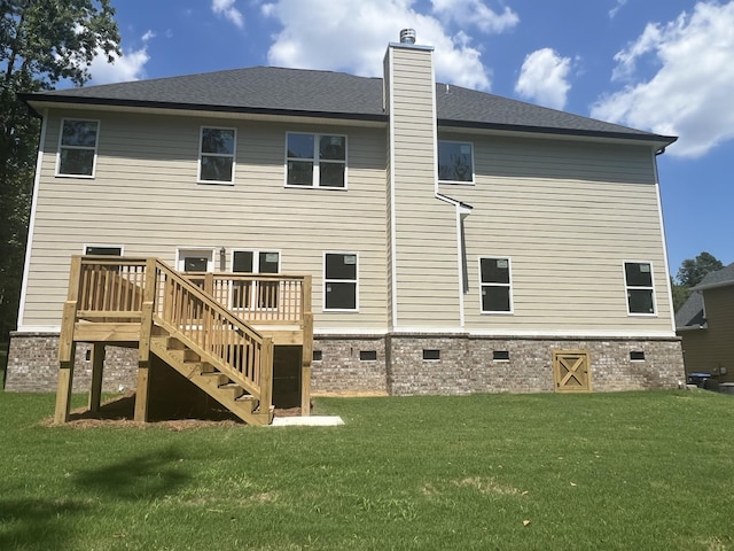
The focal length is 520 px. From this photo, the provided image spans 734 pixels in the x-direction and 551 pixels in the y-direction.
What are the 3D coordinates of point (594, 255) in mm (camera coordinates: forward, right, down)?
(13406, 5819, -513)

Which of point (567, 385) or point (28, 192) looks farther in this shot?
point (28, 192)

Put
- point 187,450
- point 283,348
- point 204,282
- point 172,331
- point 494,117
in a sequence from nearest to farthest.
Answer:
point 187,450 → point 172,331 → point 204,282 → point 283,348 → point 494,117

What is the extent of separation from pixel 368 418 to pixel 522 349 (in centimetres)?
607

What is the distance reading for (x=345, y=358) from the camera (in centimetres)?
1174

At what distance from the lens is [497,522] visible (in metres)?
3.48

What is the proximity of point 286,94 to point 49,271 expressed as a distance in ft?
22.9

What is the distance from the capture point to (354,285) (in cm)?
1223

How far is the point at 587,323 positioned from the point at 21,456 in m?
11.9

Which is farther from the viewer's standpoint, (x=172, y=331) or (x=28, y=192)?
(x=28, y=192)

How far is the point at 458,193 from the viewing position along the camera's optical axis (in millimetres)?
13062

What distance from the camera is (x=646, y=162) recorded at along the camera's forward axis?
14.1 m

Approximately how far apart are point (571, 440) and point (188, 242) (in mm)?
8964

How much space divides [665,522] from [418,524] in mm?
1683

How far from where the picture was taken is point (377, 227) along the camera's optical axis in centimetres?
1259

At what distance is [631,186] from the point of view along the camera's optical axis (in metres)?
13.9

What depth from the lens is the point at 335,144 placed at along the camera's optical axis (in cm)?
1284

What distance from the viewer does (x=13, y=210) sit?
2361cm

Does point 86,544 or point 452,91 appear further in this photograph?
point 452,91

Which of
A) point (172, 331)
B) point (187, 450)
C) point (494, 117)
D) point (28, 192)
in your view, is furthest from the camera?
point (28, 192)

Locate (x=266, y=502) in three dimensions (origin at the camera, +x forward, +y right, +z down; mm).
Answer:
(3832, -733, 1655)

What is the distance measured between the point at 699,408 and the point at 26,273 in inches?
528

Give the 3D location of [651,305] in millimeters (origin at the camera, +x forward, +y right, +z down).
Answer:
(13367, 7263, 775)
